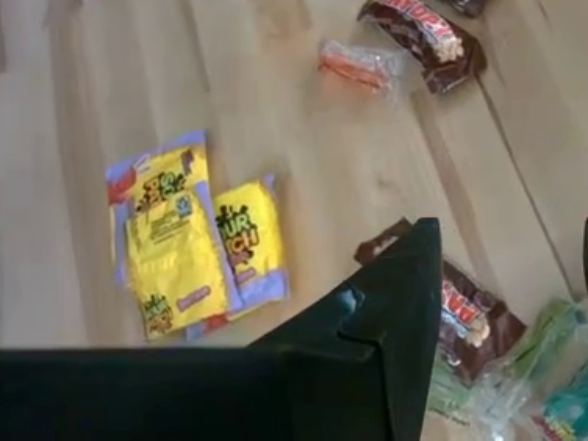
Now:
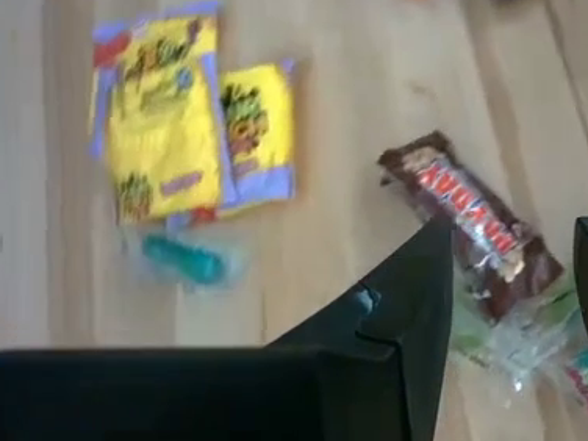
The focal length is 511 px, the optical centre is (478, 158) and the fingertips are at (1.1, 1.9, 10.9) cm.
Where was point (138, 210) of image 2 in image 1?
[162, 325]
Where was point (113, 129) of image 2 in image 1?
[132, 257]
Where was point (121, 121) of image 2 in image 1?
[137, 250]
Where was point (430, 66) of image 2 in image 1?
[391, 161]
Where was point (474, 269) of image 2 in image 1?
[445, 341]
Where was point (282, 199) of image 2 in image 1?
[279, 299]
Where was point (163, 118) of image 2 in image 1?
[171, 243]
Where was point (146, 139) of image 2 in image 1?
[160, 263]
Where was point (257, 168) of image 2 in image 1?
[255, 274]
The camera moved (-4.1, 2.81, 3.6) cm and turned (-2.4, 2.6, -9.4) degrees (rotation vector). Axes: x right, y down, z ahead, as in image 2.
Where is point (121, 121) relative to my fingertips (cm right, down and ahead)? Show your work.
Match in image 1: (137, 250)
Lens distortion: small
Corrected for the turn = (137, 250) rotated by (2.4, -2.6, 9.4) degrees = (95, 171)
Parallax in y = 171 - 121 = 50 px
Pixels from centre = 171 - 158 = 13 px
Depth = (focal length × move down - pixels from centre × move ahead) / parallax = (511 × 2.81 - 13 × 3.6) / 50 = (1435.91 - 46.8) / 50 = 1389.11 / 50 = 27.8 cm
Right of the camera ≈ -19.7 cm
Down from the camera ≈ -2.0 cm
From the fingertips = (right, down, depth) - fingertips = (-19.7, -2.0, 27.8) - (1.1, 1.9, 10.9) = (-20.8, -3.9, 16.9) cm
If I closed now, would that point be between the fingertips? no
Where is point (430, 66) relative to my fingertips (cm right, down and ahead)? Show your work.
Match in image 1: (391, 161)
Lens distortion: small
Corrected for the turn = (391, 161) rotated by (2.4, -2.6, 9.4) degrees = (369, 123)
Parallax in x = 369 - 430 = -61 px
Pixels from centre = 369 - 478 = -109 px
Depth = (focal length × move right - pixels from centre × move ahead) / parallax = (511 × (-4.1) - (-109) × 3.6) / (-61) = (-2095.1 - (-392.4)) / (-61) = -1702.7 / (-61) = 27.9 cm
Right of the camera = (x - centre x) × depth / focal length = (430 - 478) × 27.9 / 511 = -2.6 cm
Down from the camera = (y - centre y) × depth / focal length = (66 - 158) × 27.9 / 511 = -5.0 cm
From the fingertips = (right, down, depth) - fingertips = (-2.6, -5.0, 27.9) - (1.1, 1.9, 10.9) = (-3.7, -6.9, 17.0) cm
If I closed now, would that point be between the fingertips? no
